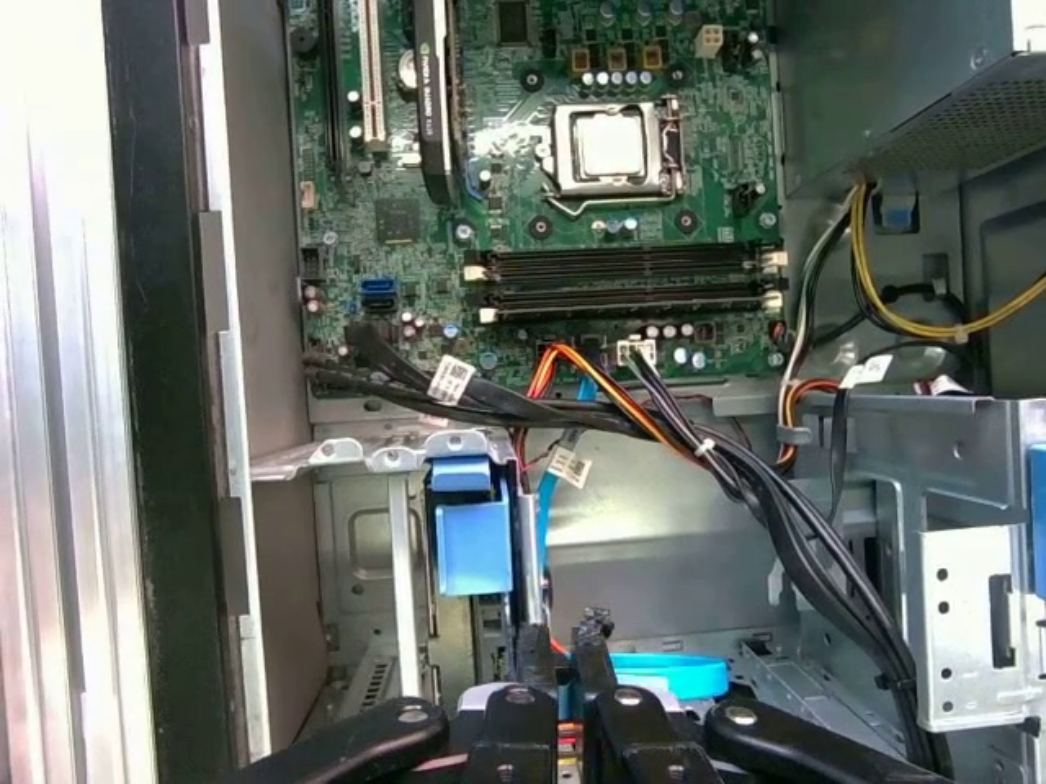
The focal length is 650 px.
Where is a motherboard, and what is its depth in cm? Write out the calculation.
Pixel: (531, 175)
Edges: (299, 194), (777, 194)
Size in pixels = 777 - 299 = 478 px
Actual size ≈ 24.4 cm
Distance = focal length × actual size / size in pixels = 650 × 24.4 / 478 = 33.2 cm
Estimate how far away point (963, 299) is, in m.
0.351
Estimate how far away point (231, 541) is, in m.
0.171
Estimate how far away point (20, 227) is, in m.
0.329
